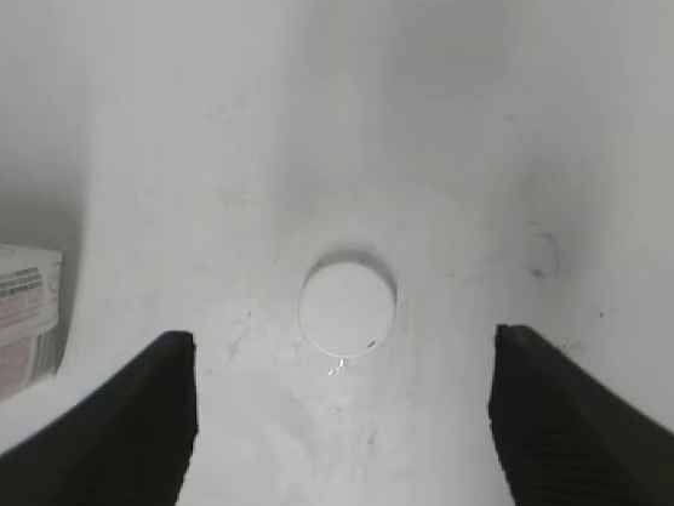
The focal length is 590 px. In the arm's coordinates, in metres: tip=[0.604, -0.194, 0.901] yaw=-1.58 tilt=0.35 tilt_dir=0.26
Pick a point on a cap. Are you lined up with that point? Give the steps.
Cap: at (347, 310)
Spot straight below the gripper: (366, 285)
Error right in the image ≈ -0.008 m
Error up in the image ≈ -0.009 m
Image right, in the arm's axes = (cos(yaw), sin(yaw)) = (cos(-1.58), sin(-1.58)) = (-0.009, -1.000)
Image up, in the arm's axes = (-sin(yaw), cos(yaw)) = (1.000, -0.009)
Move = error right · image right + error up · image up = -0.008 · (-0.009, -1.000) + (-0.009) · (1.000, -0.009) = (-0.009, 0.008) m
Goal = tip + move = (0.604, -0.194) + (-0.009, 0.008) = (0.595, -0.186) m
Length of the move = √((-0.009)² + 0.008²) = 0.012 m
Lined up (within 0.02 m)? 0.012 < 0.02, so yes
